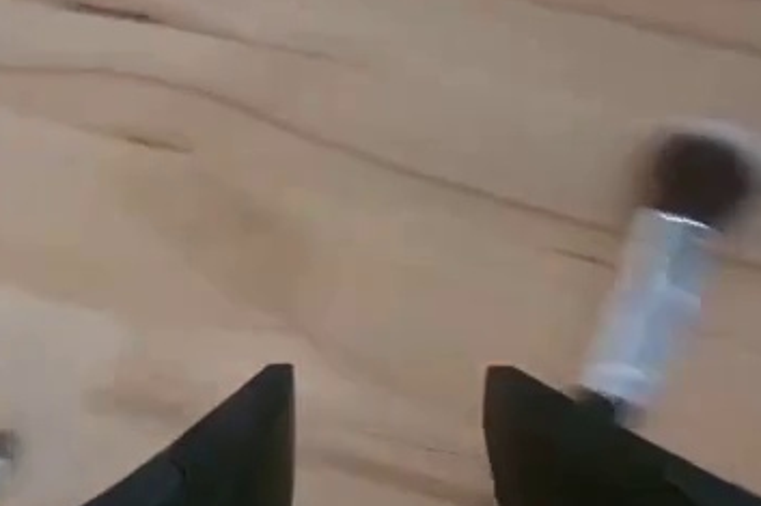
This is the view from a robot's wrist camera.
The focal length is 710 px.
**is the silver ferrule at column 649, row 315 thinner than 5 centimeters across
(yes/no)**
yes

